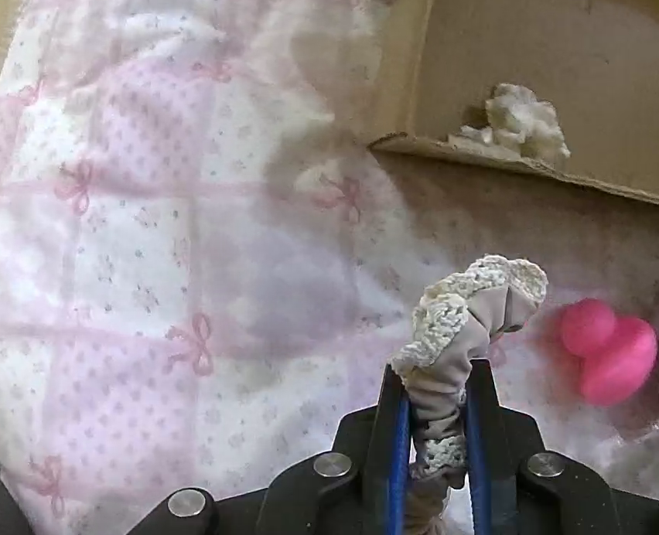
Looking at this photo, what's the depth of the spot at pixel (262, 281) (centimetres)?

around 18.8 cm

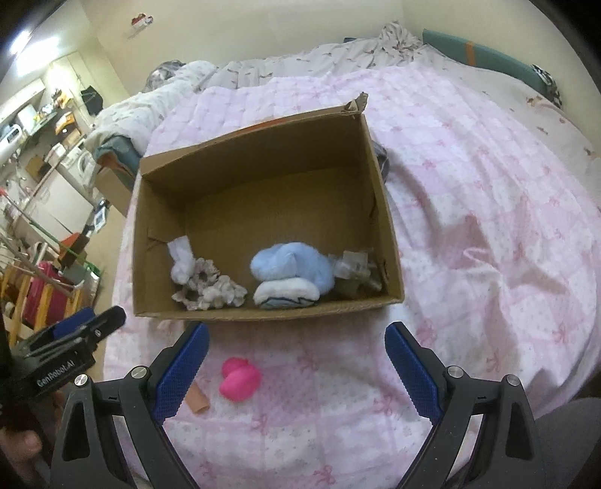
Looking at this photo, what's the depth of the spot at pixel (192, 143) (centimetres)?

around 51.9 cm

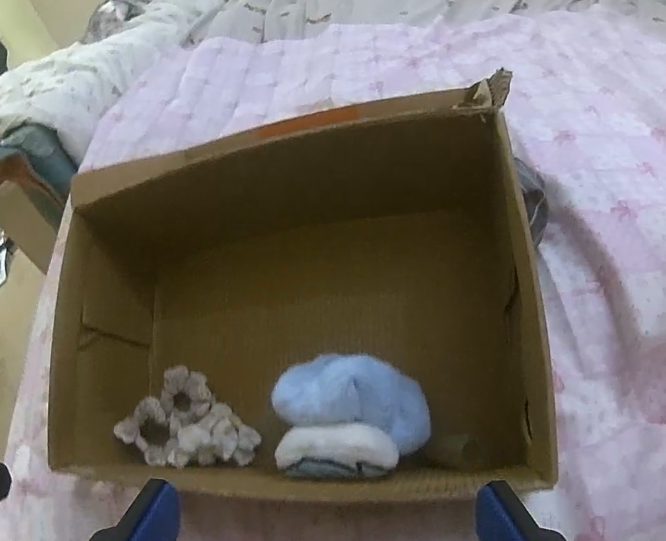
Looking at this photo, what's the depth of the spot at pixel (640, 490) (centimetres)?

around 16.3 cm

